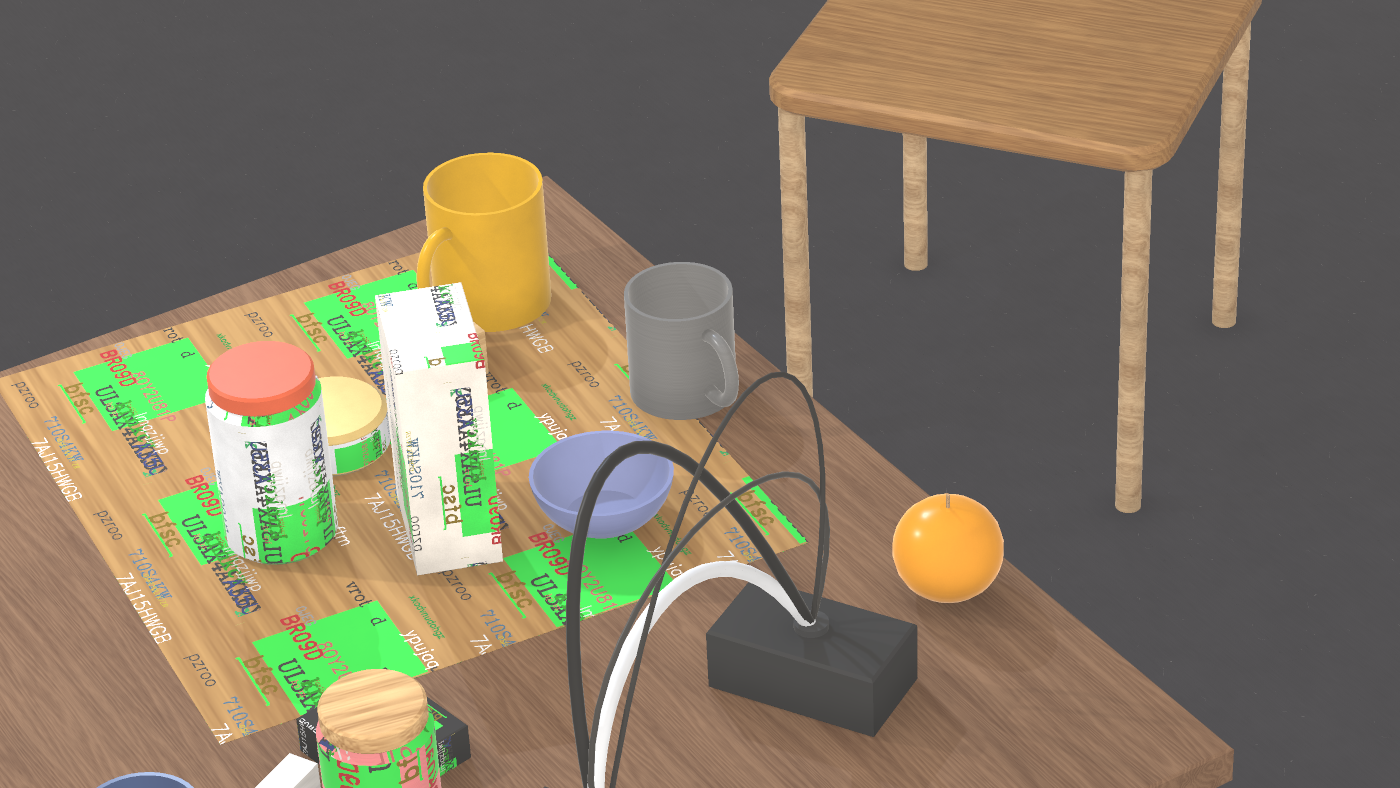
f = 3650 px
Of the two, the jar at (377, 733) and the bowl, which one is farther back? Tell me briefly.
The bowl, by depth.
Measure how far the jar at (377, 733) and the bowl at (619, 494) are from each other. Answer in m. Roughly is fine. Tell me briefly.
It's about 0.5 metres.
How far away does the mug at (681, 340) sit from the point where this was shot? Answer in m. Roughly is fine. Tell me briefly.
Close to 2.6 metres.
